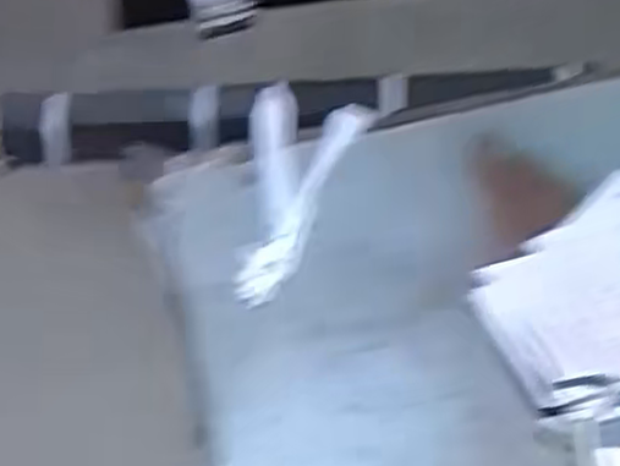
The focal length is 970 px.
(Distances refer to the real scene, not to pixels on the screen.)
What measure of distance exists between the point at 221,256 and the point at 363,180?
96 mm

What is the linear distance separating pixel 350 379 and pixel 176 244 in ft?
0.44

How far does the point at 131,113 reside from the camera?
1.76 metres

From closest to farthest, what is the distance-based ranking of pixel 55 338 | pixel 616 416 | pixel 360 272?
1. pixel 616 416
2. pixel 360 272
3. pixel 55 338

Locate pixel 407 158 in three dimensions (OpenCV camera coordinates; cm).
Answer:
(5.7, -4.3, 58.1)

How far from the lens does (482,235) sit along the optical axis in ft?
1.80

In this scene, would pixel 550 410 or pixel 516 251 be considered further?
pixel 516 251

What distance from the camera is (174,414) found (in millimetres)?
1600

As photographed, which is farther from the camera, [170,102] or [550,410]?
[170,102]

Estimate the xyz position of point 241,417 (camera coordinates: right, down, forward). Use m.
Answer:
(-0.035, 0.094, 0.486)

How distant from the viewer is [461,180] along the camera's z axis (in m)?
0.57

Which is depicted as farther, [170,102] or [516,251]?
[170,102]

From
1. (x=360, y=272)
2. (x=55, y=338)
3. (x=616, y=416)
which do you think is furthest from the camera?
(x=55, y=338)

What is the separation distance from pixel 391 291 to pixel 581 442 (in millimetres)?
124

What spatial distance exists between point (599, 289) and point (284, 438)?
0.18 metres

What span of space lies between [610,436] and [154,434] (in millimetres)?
1233

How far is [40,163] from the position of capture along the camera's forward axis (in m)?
1.75

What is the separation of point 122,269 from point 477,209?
107.8cm

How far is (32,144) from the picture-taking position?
1.65 m

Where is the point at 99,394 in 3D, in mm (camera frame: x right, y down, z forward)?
(-364, 279, 1649)

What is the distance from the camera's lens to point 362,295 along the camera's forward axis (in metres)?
0.53

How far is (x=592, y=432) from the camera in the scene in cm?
47.3

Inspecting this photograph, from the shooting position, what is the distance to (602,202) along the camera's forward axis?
1.836 ft
